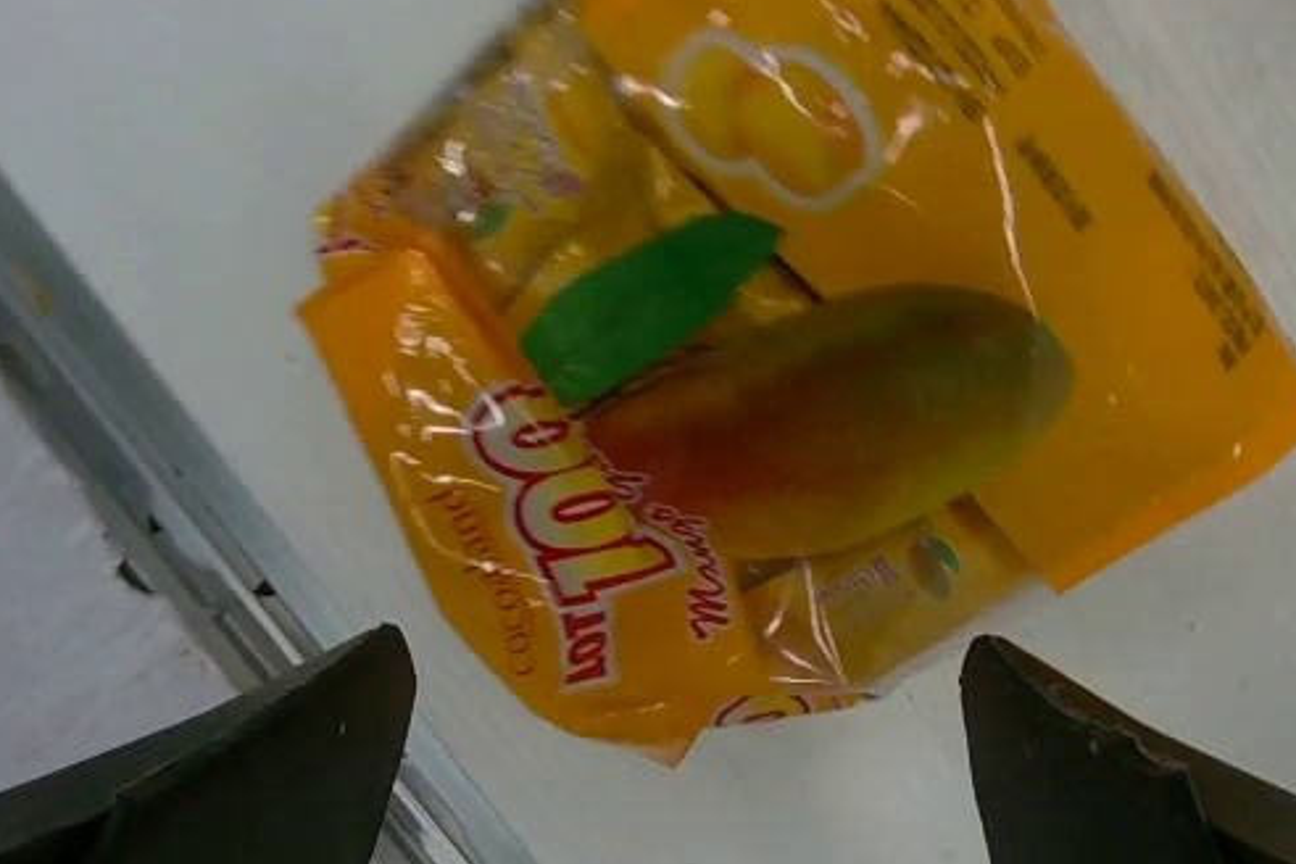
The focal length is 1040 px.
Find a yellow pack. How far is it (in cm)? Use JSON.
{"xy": [775, 322], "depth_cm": 16.3}
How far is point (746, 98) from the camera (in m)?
0.150
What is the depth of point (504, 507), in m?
0.197
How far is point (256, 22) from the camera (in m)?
0.232
